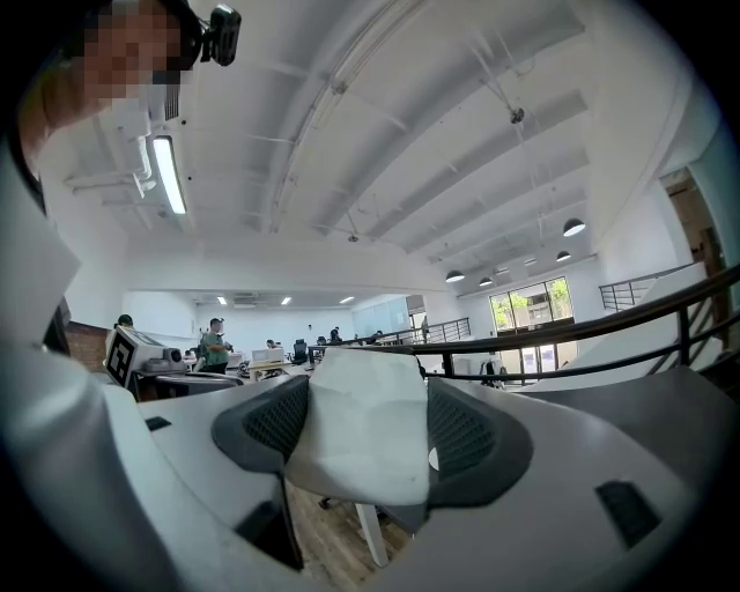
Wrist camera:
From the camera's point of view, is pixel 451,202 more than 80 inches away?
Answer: Yep.
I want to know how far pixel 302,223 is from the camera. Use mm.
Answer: Roughly 3775 millimeters.
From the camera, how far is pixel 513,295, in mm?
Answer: Roughly 5709 millimeters.
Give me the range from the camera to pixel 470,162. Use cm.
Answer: Roughly 256 centimeters.
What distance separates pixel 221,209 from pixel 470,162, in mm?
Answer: Roughly 4775 millimeters.
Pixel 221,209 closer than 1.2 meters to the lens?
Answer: Nope.
